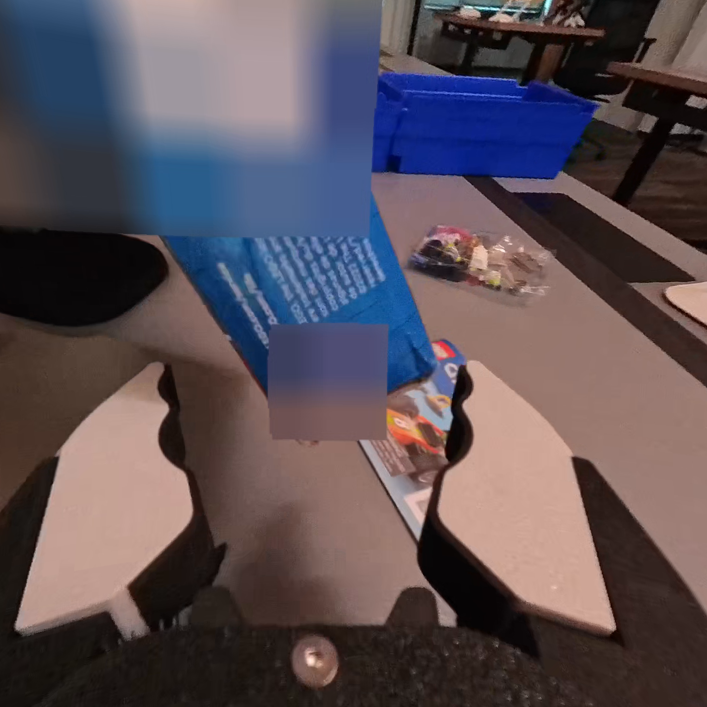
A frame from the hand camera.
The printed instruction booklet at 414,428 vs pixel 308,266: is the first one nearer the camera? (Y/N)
N.
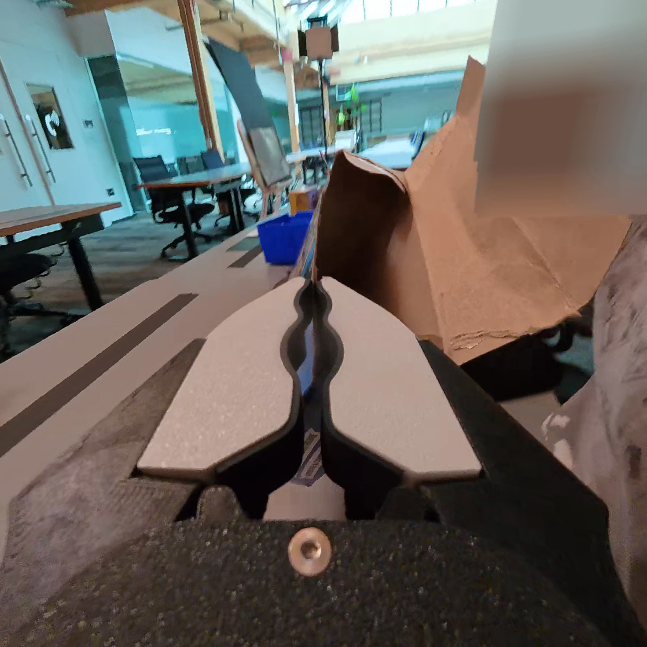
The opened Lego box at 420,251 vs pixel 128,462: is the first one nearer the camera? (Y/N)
N.
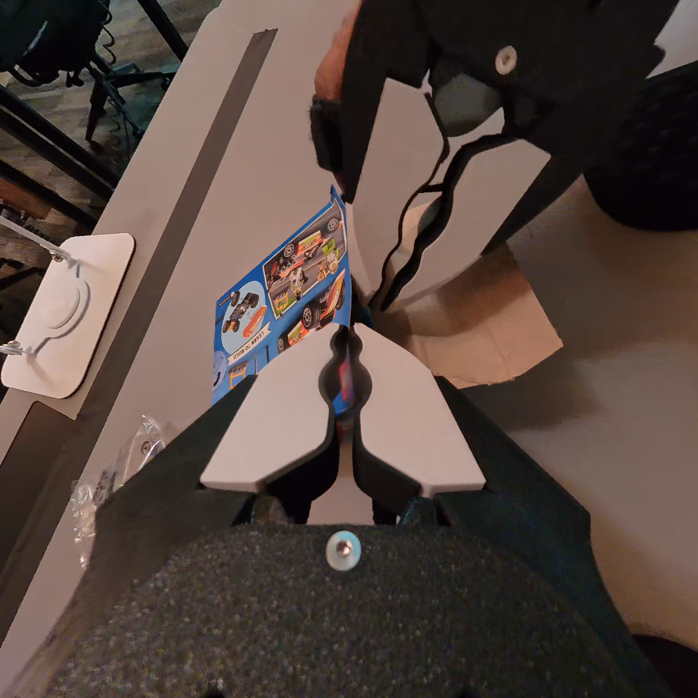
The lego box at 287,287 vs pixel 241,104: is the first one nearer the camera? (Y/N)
Y.
